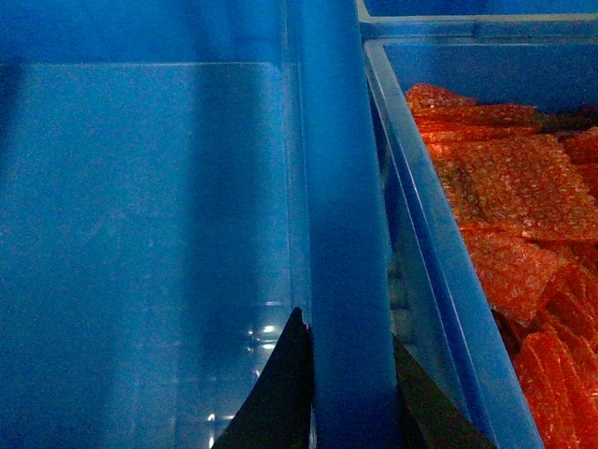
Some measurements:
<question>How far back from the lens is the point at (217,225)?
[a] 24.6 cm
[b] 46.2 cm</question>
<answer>[a]</answer>
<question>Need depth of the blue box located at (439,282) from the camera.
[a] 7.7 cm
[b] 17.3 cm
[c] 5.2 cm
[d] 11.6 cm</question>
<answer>[b]</answer>
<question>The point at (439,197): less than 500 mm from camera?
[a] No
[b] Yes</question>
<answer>[b]</answer>
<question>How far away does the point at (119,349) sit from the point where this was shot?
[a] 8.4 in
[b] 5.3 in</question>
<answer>[a]</answer>
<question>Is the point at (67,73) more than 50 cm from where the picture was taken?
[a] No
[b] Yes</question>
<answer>[a]</answer>
